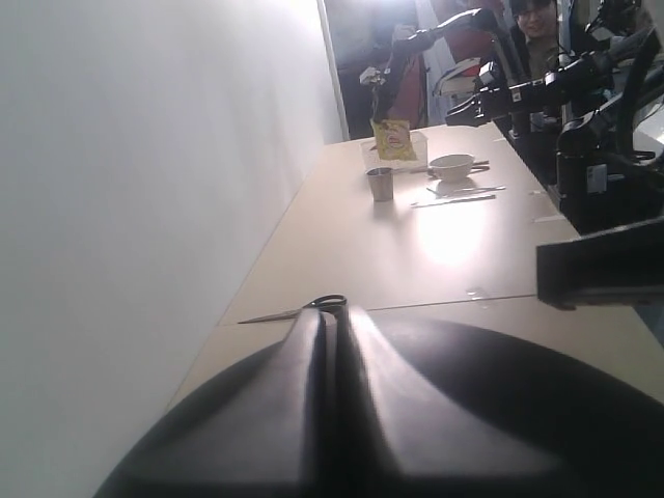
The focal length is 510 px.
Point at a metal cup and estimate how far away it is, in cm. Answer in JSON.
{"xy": [381, 185], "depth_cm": 128.2}
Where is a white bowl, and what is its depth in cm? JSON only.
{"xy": [450, 165], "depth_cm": 138.1}
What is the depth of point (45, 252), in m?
0.516
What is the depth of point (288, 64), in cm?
138.9
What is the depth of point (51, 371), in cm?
51.9
